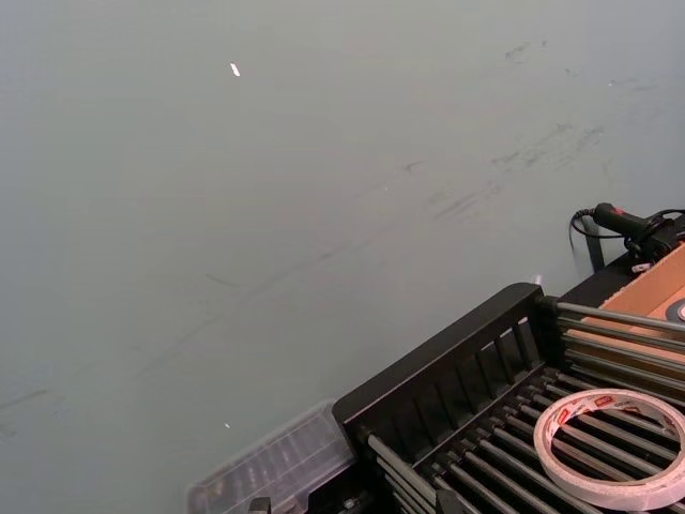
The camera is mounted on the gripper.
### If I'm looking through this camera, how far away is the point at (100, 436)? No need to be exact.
17 inches.

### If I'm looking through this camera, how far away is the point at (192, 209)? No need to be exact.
16 inches.

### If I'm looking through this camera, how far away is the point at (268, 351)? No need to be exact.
18 inches.

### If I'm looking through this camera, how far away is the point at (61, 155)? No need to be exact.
14 inches.

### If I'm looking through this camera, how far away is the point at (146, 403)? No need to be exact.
17 inches.

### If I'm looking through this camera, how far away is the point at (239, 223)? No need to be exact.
16 inches.

